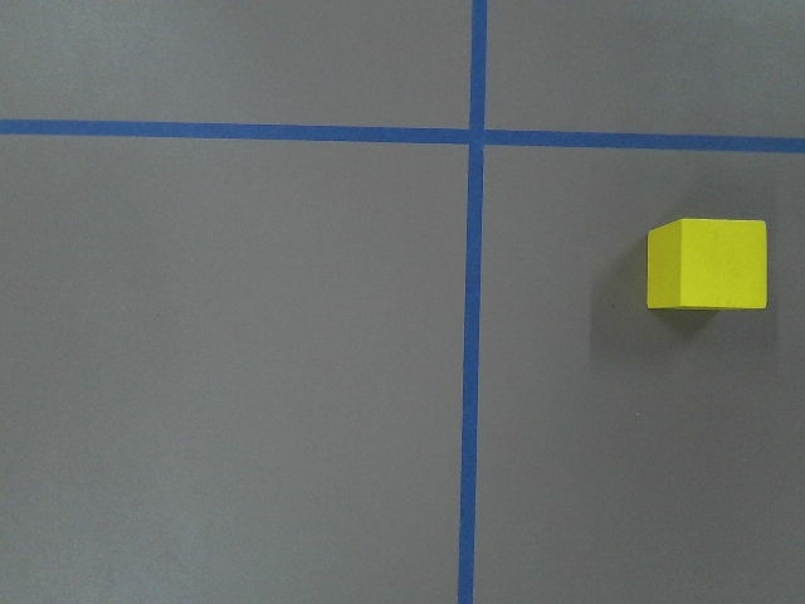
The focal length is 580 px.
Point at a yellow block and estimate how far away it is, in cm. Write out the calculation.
Location: (708, 263)
Edges: (707, 219), (707, 308)
Size in pixels = 308 − 219 = 89 px
Physical size ≈ 5.1 cm
Distance from the camera = focal length × physical size / size in pixels = 580 × 5.1 / 89 = 33.2 cm
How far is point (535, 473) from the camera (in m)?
0.380
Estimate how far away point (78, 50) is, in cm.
38.4
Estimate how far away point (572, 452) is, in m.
0.380
